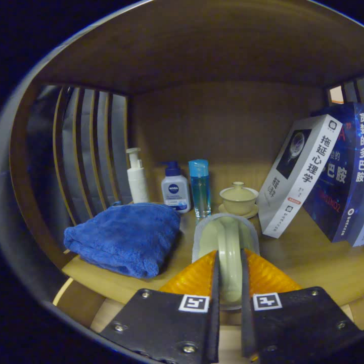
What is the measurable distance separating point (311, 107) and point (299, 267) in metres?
0.40

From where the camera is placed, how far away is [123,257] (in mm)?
179

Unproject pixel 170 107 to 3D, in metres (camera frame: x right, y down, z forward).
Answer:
(-0.040, -0.214, 0.380)

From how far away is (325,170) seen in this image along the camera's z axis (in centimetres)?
20.8

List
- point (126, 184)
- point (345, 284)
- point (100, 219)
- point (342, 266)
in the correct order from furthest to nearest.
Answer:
point (126, 184), point (100, 219), point (342, 266), point (345, 284)

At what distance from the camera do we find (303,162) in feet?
0.61

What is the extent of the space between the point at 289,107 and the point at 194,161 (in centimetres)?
26.8

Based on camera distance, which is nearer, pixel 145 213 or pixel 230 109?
pixel 145 213

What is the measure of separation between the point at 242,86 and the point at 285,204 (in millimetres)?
319

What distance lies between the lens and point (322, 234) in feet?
0.65

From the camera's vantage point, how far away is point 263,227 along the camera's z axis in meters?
0.24

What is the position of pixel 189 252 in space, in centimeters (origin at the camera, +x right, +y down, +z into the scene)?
(0.5, 12.8, 24.1)

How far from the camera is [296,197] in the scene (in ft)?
0.65

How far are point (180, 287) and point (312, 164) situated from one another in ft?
0.76

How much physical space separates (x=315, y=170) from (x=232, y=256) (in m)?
0.18

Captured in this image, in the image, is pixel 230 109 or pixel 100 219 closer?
pixel 100 219

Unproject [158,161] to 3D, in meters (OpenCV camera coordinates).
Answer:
(-0.063, -0.061, 0.435)

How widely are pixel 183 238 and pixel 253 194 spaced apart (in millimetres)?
165

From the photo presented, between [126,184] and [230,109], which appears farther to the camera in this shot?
[126,184]

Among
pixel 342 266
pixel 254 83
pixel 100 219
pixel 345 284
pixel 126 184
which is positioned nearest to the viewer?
pixel 345 284

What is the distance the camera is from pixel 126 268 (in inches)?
7.31

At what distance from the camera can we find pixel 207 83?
335mm

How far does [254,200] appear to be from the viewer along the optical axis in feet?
0.96
